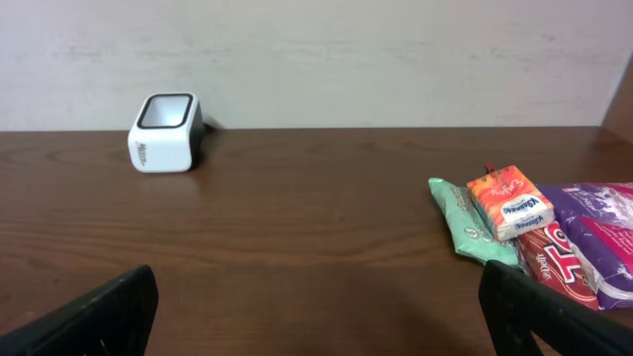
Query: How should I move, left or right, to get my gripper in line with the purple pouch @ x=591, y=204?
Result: The answer is right.
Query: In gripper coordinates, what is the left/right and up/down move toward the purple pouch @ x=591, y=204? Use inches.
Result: The alignment correction needed for the purple pouch @ x=591, y=204 in the tool frame is 11 inches to the right and 3 inches down.
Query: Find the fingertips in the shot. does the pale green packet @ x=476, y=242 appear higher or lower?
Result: The pale green packet @ x=476, y=242 is higher in the shot.
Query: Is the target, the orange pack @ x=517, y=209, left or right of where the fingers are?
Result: Hmm, right.
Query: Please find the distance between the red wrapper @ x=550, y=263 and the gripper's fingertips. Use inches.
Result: The gap is 11 inches.
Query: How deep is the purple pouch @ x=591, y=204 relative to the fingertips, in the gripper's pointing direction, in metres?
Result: About 0.21 metres.
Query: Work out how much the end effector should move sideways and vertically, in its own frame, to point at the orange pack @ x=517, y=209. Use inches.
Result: The alignment correction needed for the orange pack @ x=517, y=209 in the gripper frame is 8 inches to the right and 3 inches down.
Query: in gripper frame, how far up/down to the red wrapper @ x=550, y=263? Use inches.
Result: The up/down offset of the red wrapper @ x=550, y=263 from the tool axis, in the gripper's own frame, is 5 inches down.
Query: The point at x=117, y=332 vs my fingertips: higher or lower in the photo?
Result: In the photo, the point at x=117, y=332 appears lower than the fingertips.
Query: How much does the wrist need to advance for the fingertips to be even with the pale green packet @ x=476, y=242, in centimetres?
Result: Estimated 19 centimetres.
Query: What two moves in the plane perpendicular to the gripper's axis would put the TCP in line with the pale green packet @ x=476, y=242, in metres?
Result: Shift 0.16 metres to the right and 0.12 metres down.
